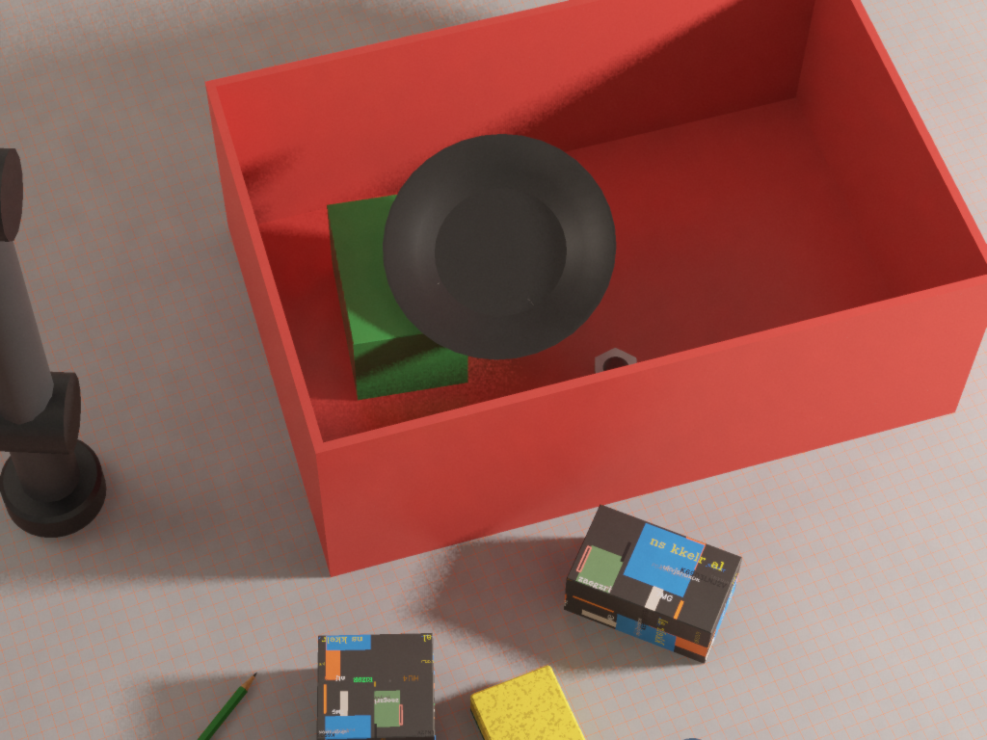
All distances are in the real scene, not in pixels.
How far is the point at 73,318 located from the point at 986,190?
2.967ft

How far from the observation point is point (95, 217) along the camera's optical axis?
2127mm

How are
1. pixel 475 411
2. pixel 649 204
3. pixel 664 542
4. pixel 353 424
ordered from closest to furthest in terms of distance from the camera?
1. pixel 475 411
2. pixel 664 542
3. pixel 353 424
4. pixel 649 204

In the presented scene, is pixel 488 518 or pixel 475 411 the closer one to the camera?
pixel 475 411

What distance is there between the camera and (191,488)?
6.450 feet

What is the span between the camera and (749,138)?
2.183 metres

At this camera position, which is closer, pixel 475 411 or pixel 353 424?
pixel 475 411

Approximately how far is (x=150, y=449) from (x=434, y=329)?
0.289 m

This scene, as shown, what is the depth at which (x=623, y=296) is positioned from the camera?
2079 millimetres

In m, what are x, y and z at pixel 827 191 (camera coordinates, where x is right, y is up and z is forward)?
(0.331, 0.177, 2.148)

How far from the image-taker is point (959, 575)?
1926mm

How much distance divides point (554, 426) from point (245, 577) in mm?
322

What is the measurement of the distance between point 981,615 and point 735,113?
0.589 metres

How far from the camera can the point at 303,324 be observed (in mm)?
2058

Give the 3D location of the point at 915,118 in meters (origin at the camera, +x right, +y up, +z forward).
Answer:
(0.374, 0.223, 1.921)

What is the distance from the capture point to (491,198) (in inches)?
77.58

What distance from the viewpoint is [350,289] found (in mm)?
1963
